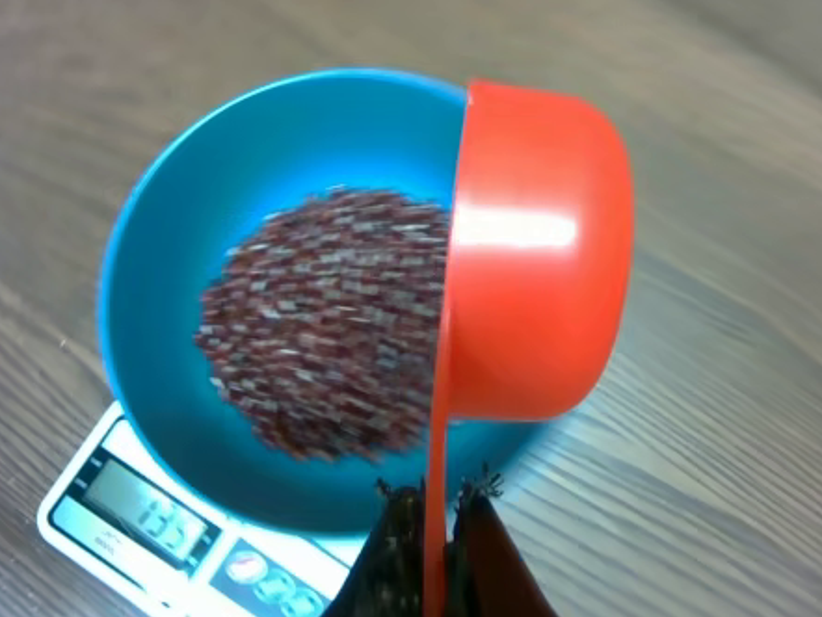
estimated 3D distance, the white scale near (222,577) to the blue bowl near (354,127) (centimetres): 20
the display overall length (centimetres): 5
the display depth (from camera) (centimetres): 26
